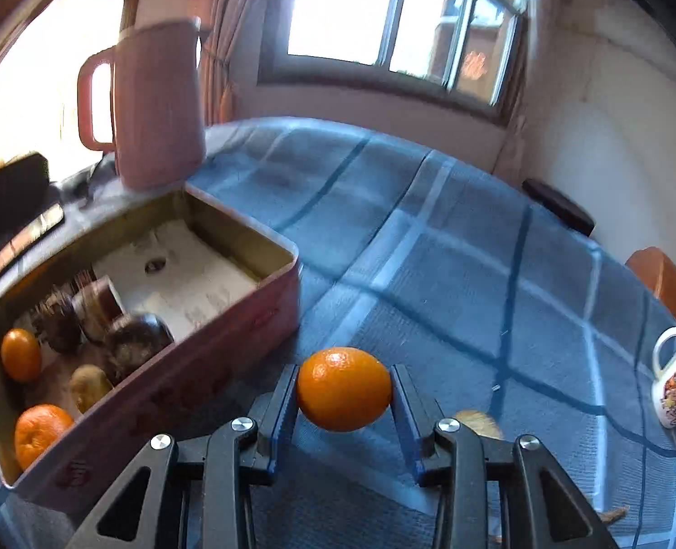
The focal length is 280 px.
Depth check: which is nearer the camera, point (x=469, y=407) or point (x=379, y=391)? Looking at point (x=469, y=407) and point (x=379, y=391), the camera sits closer to point (x=379, y=391).
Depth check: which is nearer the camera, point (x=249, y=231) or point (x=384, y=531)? Looking at point (x=249, y=231) and point (x=384, y=531), the camera sits closer to point (x=384, y=531).
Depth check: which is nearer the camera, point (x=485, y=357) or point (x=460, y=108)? Looking at point (x=485, y=357) and point (x=460, y=108), the camera sits closer to point (x=485, y=357).
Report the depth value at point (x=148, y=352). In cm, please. In this image, the depth of point (x=148, y=352) is roughly 10.4 centimeters.
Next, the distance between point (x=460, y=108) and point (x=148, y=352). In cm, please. Straight-line distance, point (x=460, y=108) to point (x=148, y=352): 183.9 centimeters.
